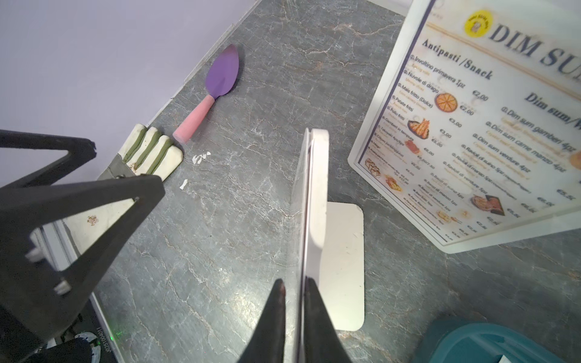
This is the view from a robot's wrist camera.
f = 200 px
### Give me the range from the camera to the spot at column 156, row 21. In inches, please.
14.9 inches.

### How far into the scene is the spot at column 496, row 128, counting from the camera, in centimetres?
14.0 centimetres.

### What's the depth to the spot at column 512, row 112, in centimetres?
12.9 centimetres.

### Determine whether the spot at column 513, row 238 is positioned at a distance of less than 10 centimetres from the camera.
No.

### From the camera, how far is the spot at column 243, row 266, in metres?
0.307 metres.

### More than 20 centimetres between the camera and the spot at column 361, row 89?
Yes.

